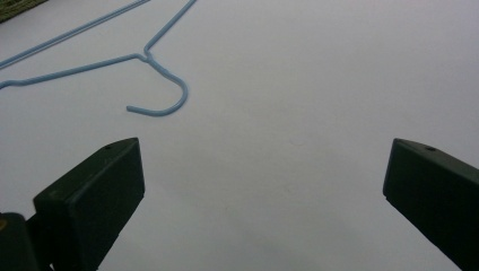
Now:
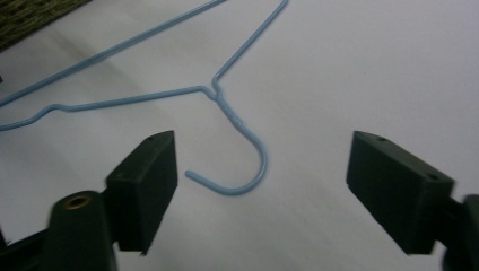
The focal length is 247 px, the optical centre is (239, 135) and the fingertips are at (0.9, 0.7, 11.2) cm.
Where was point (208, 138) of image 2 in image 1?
[143, 86]
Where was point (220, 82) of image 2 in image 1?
[150, 50]
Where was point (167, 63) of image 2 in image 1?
[107, 43]
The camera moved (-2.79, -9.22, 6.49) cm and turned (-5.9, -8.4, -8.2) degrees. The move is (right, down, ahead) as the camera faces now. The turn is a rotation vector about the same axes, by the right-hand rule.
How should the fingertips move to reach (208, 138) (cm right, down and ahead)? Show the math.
In image 1: (143, 86)
Lens distortion: small
Without the rotation = (143, 86) rotated by (5.9, 8.4, 8.2) degrees = (190, 51)
Shift in y = 51 - 138 = -87 px
Pixels from centre = 51 - 135 = -84 px
Depth = (focal length * move down - pixels from centre * move ahead) / shift = (247 * (-9.22) - (-84) * 6.49) / (-87) = (-2277.34 - (-545.16)) / (-87) = -1732.18 / (-87) = 19.9 cm
Right of the camera = (x - centre x) * depth / focal length = (208 - 239) * 19.9 / 247 = -2.5 cm
Down from the camera = (y - centre y) * depth / focal length = (138 - 135) * 19.9 / 247 = 0.2 cm
From the fingertips = (right, down, depth) - fingertips = (-2.5, 0.2, 19.9) - (0.9, 0.7, 11.2) = (-3.4, -0.5, 8.7) cm
Between the fingers? no
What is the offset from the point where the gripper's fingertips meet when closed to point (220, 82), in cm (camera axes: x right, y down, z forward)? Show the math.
In image 1: (150, 50)
Lens distortion: small
Without the rotation = (150, 50) rotated by (5.9, 8.4, 8.2) degrees = (201, 15)
Shift in y = 15 - 82 = -67 px
Pixels from centre = 15 - 135 = -120 px
Depth = (focal length * move down - pixels from centre * move ahead) / shift = (247 * (-9.22) - (-120) * 6.49) / (-67) = (-2277.34 - (-778.8)) / (-67) = -1498.54 / (-67) = 22.4 cm
Right of the camera = (x - centre x) * depth / focal length = (220 - 239) * 22.4 / 247 = -1.7 cm
Down from the camera = (y - centre y) * depth / focal length = (82 - 135) * 22.4 / 247 = -4.8 cm
From the fingertips = (right, down, depth) - fingertips = (-1.7, -4.8, 22.4) - (0.9, 0.7, 11.2) = (-2.6, -5.5, 11.2) cm
Between the fingers? no
